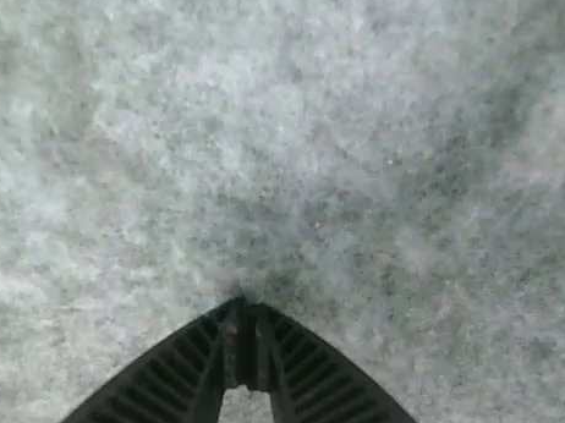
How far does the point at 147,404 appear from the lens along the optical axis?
3.61 inches

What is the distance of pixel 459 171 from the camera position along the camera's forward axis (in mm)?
111

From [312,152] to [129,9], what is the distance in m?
0.043

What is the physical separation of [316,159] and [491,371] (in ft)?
0.204

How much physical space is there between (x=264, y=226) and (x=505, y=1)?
0.063 meters

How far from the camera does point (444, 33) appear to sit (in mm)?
105

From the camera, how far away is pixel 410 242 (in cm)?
11.5

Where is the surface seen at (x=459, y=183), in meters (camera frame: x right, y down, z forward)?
(0.036, -0.006, 0.112)

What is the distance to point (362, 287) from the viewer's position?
0.383 ft

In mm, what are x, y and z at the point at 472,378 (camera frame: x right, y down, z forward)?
(43, 38, 123)

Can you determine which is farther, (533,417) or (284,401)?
(533,417)

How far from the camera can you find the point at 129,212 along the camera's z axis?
0.112m

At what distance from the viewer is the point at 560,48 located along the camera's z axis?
106 mm

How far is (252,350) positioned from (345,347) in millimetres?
21

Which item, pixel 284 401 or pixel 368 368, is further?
pixel 368 368

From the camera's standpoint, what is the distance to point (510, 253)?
115 mm

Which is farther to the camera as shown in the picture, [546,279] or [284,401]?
[546,279]

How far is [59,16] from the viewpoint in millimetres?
103

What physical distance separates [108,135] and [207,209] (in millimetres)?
24

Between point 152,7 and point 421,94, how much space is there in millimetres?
53

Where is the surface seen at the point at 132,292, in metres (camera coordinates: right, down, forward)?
(-0.032, 0.017, 0.116)
